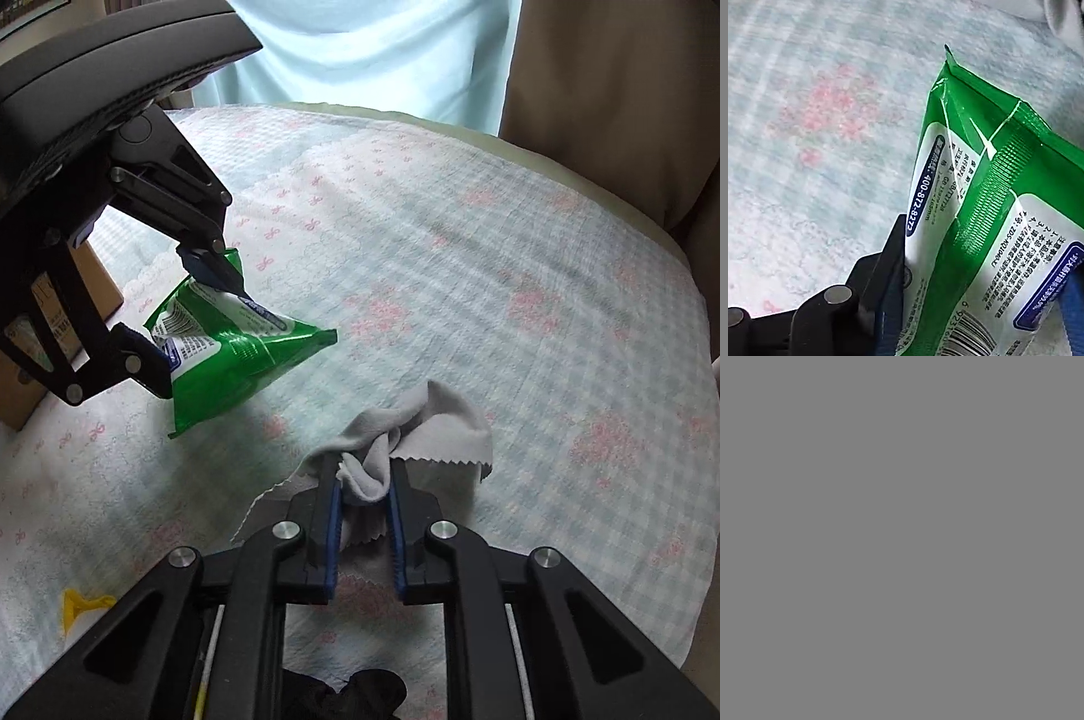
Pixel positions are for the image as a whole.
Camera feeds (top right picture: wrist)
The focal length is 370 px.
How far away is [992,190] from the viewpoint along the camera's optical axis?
0.095 metres

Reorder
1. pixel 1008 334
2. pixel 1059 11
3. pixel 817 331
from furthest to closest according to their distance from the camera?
pixel 1059 11, pixel 1008 334, pixel 817 331

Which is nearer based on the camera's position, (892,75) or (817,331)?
(817,331)

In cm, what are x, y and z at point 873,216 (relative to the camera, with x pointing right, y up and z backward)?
(-1.6, -1.8, -17.8)

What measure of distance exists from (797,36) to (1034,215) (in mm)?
169

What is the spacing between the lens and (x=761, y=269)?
0.618 feet

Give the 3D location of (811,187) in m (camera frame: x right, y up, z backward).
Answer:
(-0.049, -0.006, -0.186)

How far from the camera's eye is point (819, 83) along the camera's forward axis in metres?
0.190

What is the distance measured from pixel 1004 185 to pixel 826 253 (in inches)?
4.55

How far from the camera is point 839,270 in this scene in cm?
17.9

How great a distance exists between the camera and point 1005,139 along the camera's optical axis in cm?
9.3

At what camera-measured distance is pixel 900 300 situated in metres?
0.097

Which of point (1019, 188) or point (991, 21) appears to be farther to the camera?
point (991, 21)

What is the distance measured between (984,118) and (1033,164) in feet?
0.058

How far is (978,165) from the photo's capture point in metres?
0.096

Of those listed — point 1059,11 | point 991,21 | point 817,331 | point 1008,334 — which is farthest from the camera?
point 991,21

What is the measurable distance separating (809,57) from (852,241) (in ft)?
0.329

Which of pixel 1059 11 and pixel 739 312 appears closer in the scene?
pixel 739 312

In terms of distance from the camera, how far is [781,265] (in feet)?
0.610

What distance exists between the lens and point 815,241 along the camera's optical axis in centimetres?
18.3

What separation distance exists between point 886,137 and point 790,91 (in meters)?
0.062

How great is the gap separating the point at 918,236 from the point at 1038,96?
103mm

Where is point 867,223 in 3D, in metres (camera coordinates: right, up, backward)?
(-0.019, -0.022, -0.178)
